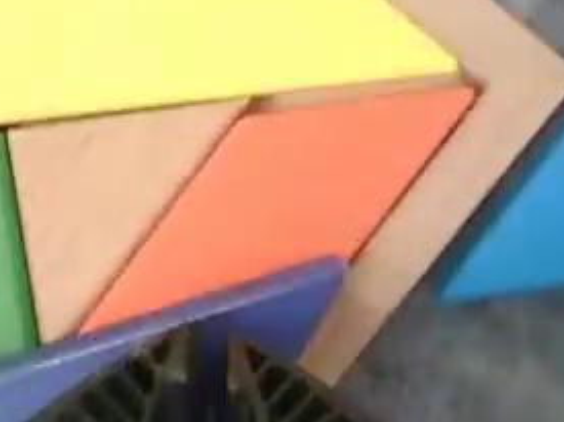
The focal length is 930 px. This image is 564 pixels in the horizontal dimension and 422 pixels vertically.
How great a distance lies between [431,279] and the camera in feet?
0.479

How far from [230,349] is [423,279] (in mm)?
40

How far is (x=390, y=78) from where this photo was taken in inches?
5.19

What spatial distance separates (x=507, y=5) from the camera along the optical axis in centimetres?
14.3

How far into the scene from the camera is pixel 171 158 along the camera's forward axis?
13.0 cm

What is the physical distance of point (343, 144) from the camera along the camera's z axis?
0.132 metres

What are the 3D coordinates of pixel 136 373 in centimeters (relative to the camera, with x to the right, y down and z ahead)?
(-1.8, 2.0, 11.3)

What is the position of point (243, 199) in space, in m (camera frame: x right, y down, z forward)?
(-0.006, -0.002, 0.131)

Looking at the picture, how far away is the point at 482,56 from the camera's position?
0.441 ft

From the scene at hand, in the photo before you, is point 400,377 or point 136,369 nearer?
point 136,369

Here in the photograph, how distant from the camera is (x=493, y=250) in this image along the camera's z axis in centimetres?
13.8

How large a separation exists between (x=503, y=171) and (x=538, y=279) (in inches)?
0.67

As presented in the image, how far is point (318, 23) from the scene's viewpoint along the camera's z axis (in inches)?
5.13

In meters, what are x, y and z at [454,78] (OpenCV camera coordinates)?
(0.025, -0.019, 0.135)

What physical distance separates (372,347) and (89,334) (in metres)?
0.045

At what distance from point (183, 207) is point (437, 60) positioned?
0.042 m

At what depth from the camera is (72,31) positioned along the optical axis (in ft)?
0.418

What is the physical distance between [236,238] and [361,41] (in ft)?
0.108

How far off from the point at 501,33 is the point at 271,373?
0.059 metres
